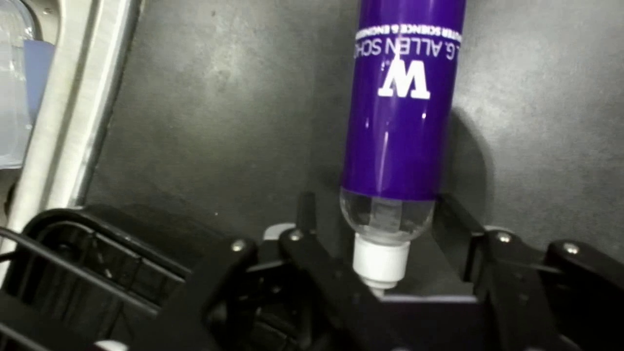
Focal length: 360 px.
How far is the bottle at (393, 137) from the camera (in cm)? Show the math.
Real size ~ 4.0 cm
Endpoints: (347, 132), (443, 144)
Apparent size = sqrt((443 - 347)**2 + (144 - 132)**2) = 97 px
Distance = focal length * real size / apparent size = 360 * 4.0 / 97 = 14.8 cm
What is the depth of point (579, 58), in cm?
18.2
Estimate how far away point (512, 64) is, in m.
0.186
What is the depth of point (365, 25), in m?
0.147
